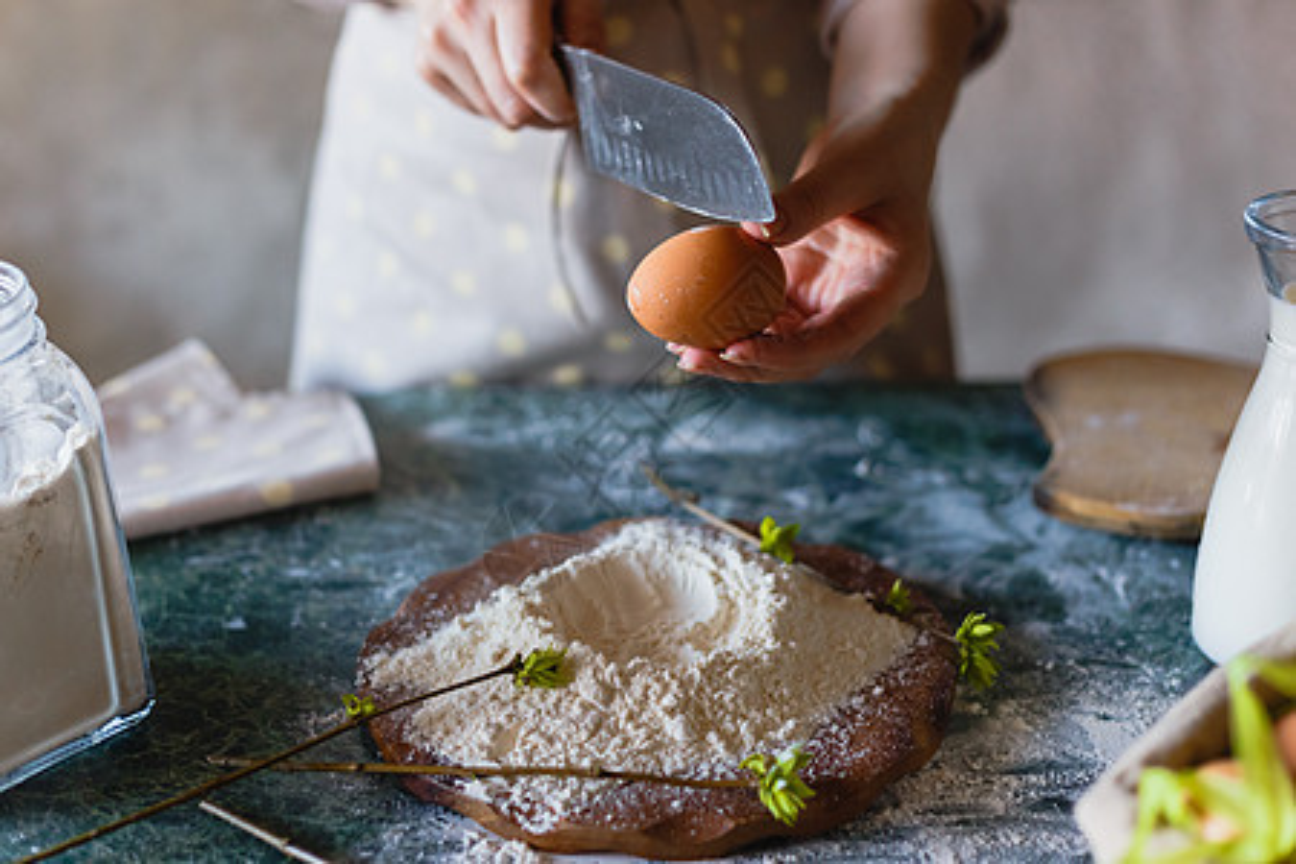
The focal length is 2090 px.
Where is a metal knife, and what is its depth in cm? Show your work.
Location: (666, 139)
Endpoints: (560, 50), (773, 214)
Span in the image = √((773 − 560)² + (214 − 50)²) = 269 px
Actual span ≈ 9.9 cm
Depth = focal length × actual span ÷ span in the image = 2090 × 9.9 ÷ 269 = 76.9 cm
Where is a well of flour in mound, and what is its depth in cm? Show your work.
Location: (646, 658)
Endpoints: (375, 686), (911, 629)
Span in the image = √((911 − 375)² + (686 − 629)²) = 539 px
Actual span ≈ 19.5 cm
Depth = focal length × actual span ÷ span in the image = 2090 × 19.5 ÷ 539 = 75.6 cm
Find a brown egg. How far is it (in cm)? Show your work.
Location: (707, 286)
Endpoints: (626, 300), (784, 275)
Span in the image = √((784 − 626)² + (300 − 275)²) = 160 px
Actual span ≈ 5.8 cm
Depth = focal length × actual span ÷ span in the image = 2090 × 5.8 ÷ 160 = 75.8 cm
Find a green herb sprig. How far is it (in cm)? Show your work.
Location: (781, 784)
Endpoints: (764, 756), (796, 822)
Span in the image = √((796 − 764)² + (822 − 756)²) = 73 px
Actual span ≈ 2.4 cm
Depth = focal length × actual span ÷ span in the image = 2090 × 2.4 ÷ 73 = 68.7 cm
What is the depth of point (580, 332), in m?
1.039
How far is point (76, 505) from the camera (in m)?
0.717
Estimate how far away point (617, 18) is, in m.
0.980
